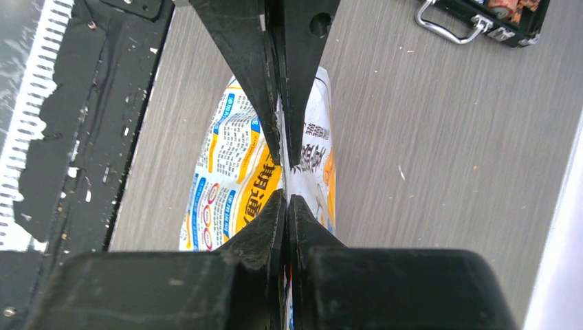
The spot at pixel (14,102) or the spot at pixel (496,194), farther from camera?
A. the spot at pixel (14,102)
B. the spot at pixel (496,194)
B
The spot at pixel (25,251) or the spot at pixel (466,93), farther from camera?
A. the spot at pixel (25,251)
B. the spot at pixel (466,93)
B
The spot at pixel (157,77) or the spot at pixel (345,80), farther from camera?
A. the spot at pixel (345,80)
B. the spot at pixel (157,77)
A
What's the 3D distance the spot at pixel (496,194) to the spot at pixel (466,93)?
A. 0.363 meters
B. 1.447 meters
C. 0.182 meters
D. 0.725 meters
C
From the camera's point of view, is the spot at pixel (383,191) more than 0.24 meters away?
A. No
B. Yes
B
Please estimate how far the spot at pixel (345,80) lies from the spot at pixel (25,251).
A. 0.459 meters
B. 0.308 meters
A
